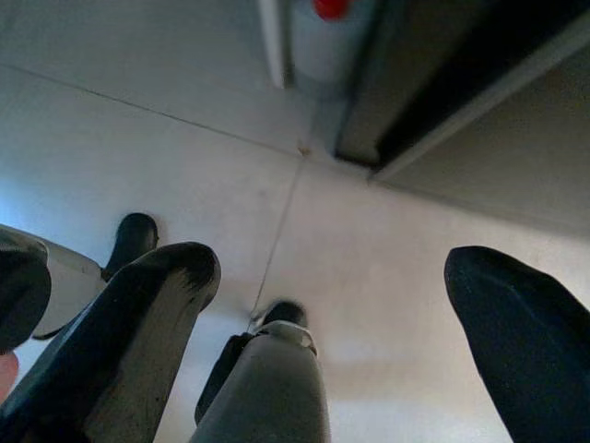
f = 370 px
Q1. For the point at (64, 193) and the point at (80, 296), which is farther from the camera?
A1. point at (64, 193)

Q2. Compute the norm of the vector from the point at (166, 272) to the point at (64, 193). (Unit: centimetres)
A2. 64.8

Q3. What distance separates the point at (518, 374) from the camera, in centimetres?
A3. 7.3

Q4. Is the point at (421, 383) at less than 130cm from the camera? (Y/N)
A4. Y

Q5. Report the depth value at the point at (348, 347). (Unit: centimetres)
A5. 62.5

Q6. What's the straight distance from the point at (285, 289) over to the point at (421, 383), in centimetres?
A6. 28.0

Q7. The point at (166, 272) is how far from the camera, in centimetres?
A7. 7.7

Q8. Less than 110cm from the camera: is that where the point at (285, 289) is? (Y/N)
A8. Y

